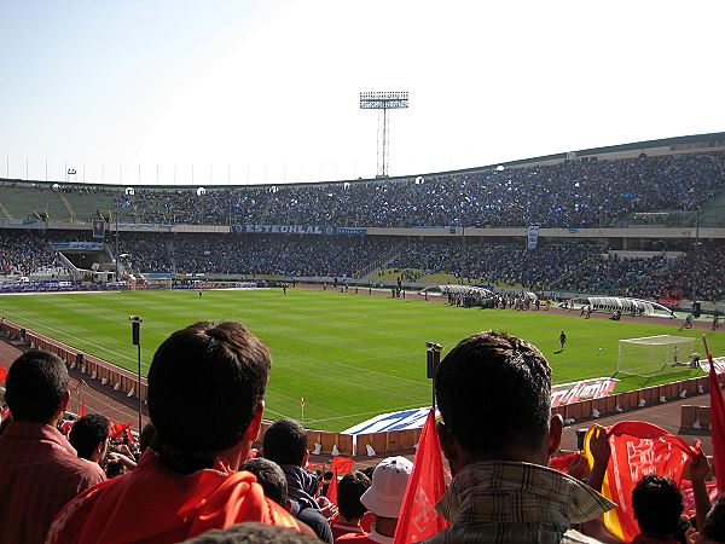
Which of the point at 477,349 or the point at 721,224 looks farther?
the point at 721,224

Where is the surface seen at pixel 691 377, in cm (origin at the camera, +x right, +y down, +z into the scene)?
(1554, 499, 3375)

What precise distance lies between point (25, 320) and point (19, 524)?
50.2 metres

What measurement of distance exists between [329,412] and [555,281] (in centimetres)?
5612

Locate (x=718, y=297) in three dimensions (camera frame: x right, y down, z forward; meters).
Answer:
(32.00, 2.34, 64.31)

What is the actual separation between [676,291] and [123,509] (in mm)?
71366

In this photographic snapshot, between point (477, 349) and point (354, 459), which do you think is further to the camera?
point (354, 459)

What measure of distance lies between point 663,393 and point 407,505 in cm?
2766

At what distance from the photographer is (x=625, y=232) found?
75.9 meters

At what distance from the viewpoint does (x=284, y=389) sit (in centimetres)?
2897

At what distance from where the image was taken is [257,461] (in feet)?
15.1

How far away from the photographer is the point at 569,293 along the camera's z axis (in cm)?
7256

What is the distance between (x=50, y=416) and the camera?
4.54m

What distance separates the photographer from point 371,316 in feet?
179

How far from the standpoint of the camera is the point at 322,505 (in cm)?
736

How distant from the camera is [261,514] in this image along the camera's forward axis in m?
2.44

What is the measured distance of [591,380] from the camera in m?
31.8

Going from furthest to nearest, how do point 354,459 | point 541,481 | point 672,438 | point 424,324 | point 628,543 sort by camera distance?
point 424,324 > point 354,459 > point 672,438 > point 628,543 > point 541,481

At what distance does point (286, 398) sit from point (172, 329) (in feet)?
64.3

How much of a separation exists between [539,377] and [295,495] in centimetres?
277

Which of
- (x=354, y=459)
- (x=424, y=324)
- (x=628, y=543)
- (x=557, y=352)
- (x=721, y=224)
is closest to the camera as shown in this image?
(x=628, y=543)

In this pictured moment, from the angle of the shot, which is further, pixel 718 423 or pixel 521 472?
pixel 718 423

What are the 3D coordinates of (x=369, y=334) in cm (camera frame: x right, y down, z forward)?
(41, 388, 4456)
